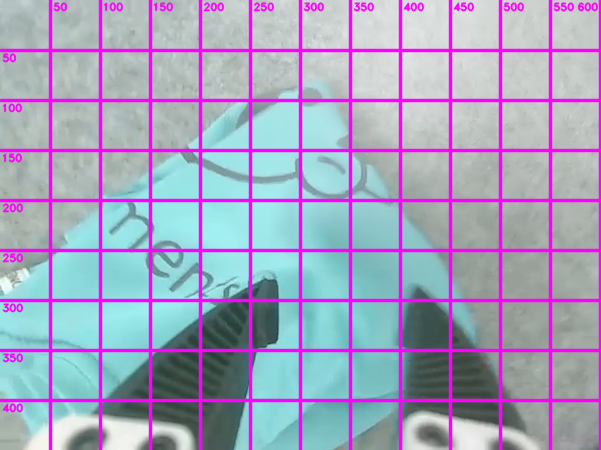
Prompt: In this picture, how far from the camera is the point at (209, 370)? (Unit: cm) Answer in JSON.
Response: {"value_cm": 9}

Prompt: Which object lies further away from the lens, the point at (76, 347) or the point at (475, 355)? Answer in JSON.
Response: {"value": "point at (76, 347)"}

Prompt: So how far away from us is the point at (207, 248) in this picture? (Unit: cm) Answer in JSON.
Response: {"value_cm": 16}

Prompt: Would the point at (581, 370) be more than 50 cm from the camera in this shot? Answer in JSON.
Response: {"value": false}

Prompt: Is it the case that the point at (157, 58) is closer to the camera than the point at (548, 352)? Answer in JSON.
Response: {"value": true}

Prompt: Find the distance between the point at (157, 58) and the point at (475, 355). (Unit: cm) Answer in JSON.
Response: {"value_cm": 16}

